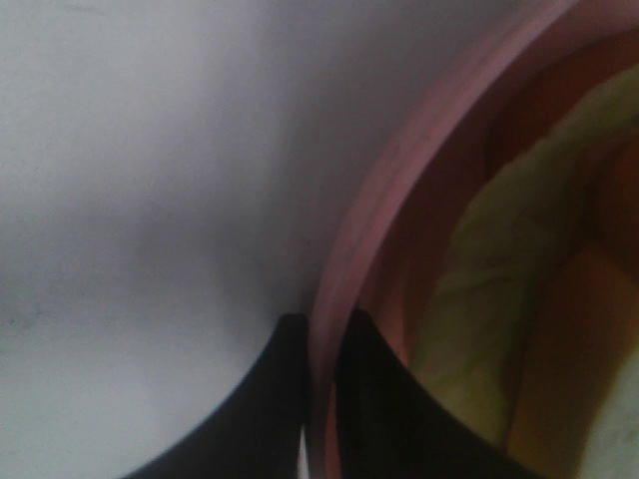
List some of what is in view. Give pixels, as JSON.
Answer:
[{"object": "pink plate", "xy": [374, 200]}]

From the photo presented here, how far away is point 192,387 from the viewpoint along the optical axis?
13.1 cm

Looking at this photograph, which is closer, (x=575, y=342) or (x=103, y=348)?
(x=575, y=342)

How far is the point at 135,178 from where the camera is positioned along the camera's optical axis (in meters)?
0.106

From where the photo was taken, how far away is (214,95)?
104mm

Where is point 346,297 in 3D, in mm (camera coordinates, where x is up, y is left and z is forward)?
(-16, -6, 103)

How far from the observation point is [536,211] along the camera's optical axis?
0.103 metres

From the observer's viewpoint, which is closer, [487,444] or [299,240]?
[487,444]

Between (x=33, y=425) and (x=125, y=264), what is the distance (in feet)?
0.161

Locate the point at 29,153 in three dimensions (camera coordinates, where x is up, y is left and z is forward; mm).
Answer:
(13, 57, 99)

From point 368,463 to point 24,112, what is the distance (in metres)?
0.087

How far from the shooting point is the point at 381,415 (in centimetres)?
7.5

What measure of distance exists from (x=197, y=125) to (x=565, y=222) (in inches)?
3.12

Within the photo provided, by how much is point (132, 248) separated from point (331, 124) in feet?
0.173

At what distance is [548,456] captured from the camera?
101mm

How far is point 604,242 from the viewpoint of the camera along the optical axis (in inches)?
3.81

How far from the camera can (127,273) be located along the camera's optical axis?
0.375 ft

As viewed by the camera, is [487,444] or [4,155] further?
[4,155]
